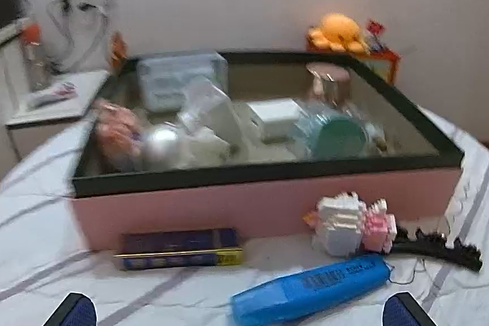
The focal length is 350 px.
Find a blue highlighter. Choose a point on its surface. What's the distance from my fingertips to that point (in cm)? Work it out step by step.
Where the fingertips would meet: at (236, 286), depth ≈ 13.1 cm
Blue highlighter: at (311, 291), depth ≈ 18.7 cm
Ahead = object depth − fingertip depth = 18.7 − 13.1 = 5.6 cm
Right of the fingertips ≈ 4.3 cm
Down from the fingertips ≈ 1.9 cm
Distance = √(ahead² + right² + down²) = √(5.6² + 4.3² + 1.9²) = 7.3 cm
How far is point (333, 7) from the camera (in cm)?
121.9
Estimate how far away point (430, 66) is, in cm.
139.4
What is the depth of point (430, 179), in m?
0.230
